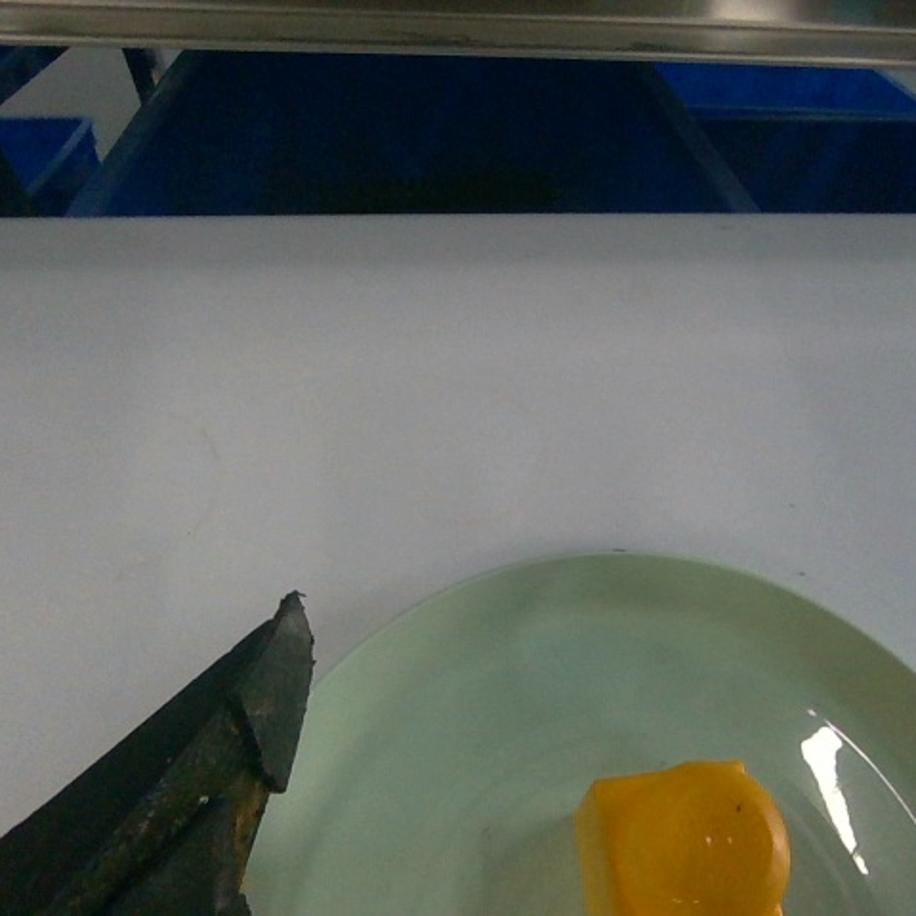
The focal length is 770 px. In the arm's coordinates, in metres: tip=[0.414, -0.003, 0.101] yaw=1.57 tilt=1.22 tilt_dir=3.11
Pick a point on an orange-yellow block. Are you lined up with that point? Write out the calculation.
Orange-yellow block: pixel (682, 840)
Where the gripper would land if lowered vertically: (581, 788)
Gap right in the picture ≈ 0.015 m
Gap up in the picture ≈ -0.013 m
Picture right, in the arm's axes = (cos(yaw), sin(yaw)) = (cos(1.57), sin(1.57)) = (0.001, 1.000)
Picture up, in the arm's axes = (-sin(yaw), cos(yaw)) = (-1.000, 0.001)
Move = gap right * picture right + gap up * picture up = 0.015 * (0.001, 1.000) + (-0.013) * (-1.000, 0.001) = (0.013, 0.015) m
New position = tip + move = (0.414, -0.003) + (0.013, 0.015) = (0.427, 0.012) m
Length of the move = sqrt(0.013^2 + 0.015^2) = 0.01985 m
Lined up (within 0.02 m)? 0.01985 < 0.02, so yes
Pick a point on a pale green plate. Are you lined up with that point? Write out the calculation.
Pale green plate: pixel (457, 739)
Where the gripper would land if lowered vertically: (581, 788)
Gap right in the picture ≈ -0.025 m
Gap up in the picture ≈ 0.021 m
Picture right, in the arm's axes = (cos(yaw), sin(yaw)) = (cos(1.57), sin(1.57)) = (0.001, 1.000)
Picture up, in the arm's axes = (-sin(yaw), cos(yaw)) = (-1.000, 0.001)
Move = gap right * picture right + gap up * picture up = -0.025 * (0.001, 1.000) + 0.021 * (-1.000, 0.001) = (-0.021, -0.025) m
New position = tip + move = (0.414, -0.003) + (-0.021, -0.025) = (0.393, -0.028) m
Length of the move = sqrt((-0.021)^2 + (-0.025)^2) = 0.033 m
Lined up (within 0.02 m)? 0.033 >= 0.02, so no
